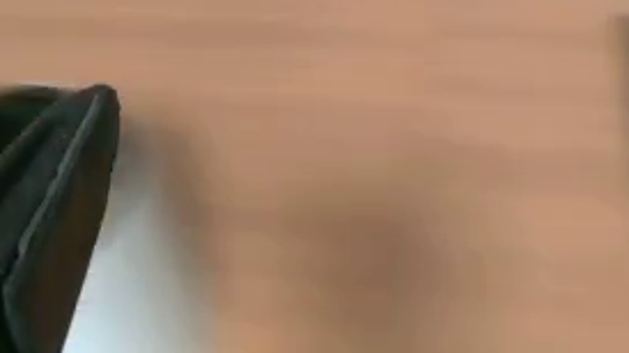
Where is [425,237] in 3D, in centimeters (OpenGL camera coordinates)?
(8.9, -4.8, -59.3)

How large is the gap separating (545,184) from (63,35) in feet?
1.802

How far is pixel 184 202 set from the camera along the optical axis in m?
0.647

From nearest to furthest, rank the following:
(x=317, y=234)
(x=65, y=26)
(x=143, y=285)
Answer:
(x=143, y=285)
(x=317, y=234)
(x=65, y=26)

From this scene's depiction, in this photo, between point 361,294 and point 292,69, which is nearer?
point 361,294

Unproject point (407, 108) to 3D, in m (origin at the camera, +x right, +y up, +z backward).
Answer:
(0.087, 0.064, -0.692)

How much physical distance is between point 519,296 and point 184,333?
239 mm

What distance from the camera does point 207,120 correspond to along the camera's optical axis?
0.715 metres

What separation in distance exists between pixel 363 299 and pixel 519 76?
0.285 m

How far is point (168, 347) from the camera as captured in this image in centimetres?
49.5

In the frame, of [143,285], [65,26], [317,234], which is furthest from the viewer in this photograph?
[65,26]

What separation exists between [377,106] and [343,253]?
0.553ft

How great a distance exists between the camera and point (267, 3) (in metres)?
0.806

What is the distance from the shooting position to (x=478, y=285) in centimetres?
55.7

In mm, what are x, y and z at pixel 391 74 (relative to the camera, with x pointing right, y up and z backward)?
(76, 101, -726)

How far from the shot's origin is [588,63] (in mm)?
705

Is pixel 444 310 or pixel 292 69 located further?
pixel 292 69

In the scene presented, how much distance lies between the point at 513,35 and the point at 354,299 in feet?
1.125

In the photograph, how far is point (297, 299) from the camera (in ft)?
1.868

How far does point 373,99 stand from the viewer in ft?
2.318

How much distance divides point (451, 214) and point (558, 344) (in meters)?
0.136

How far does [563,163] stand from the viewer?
0.623 meters
